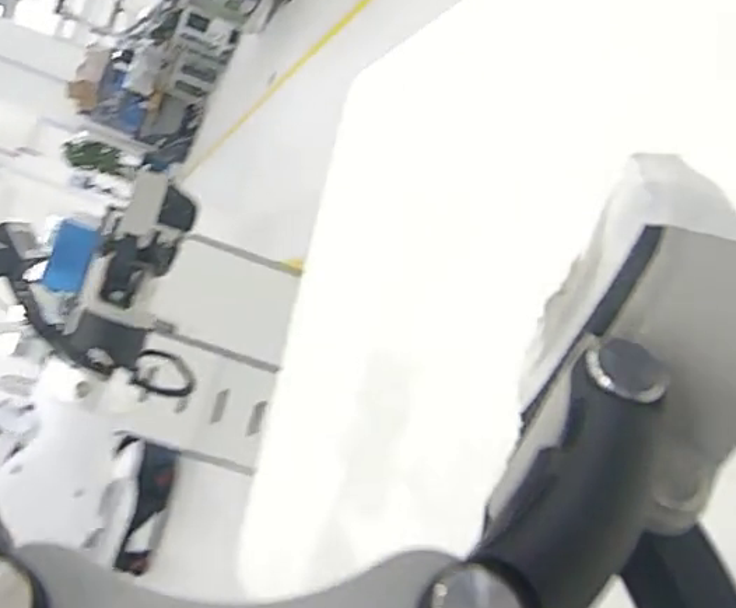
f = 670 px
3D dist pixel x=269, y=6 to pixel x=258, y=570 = 570 centimetres
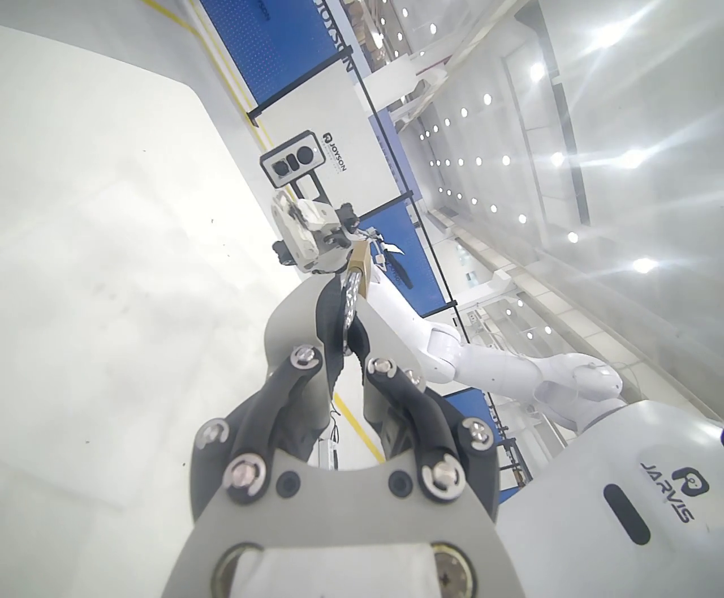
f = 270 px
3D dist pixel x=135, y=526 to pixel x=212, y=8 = 361 centimetres
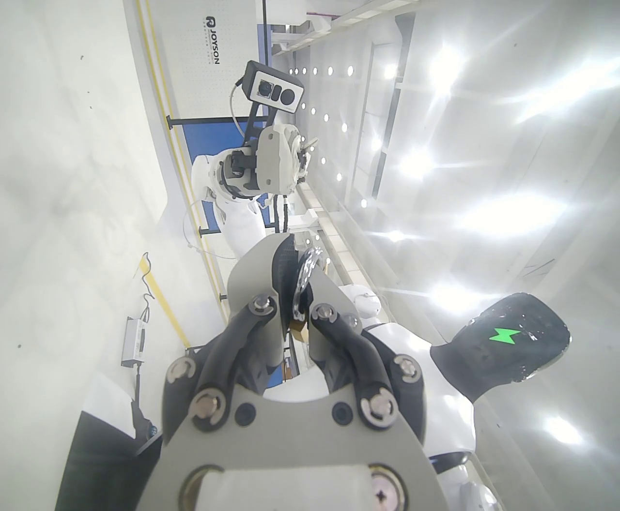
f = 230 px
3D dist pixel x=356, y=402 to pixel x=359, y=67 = 640 centimetres
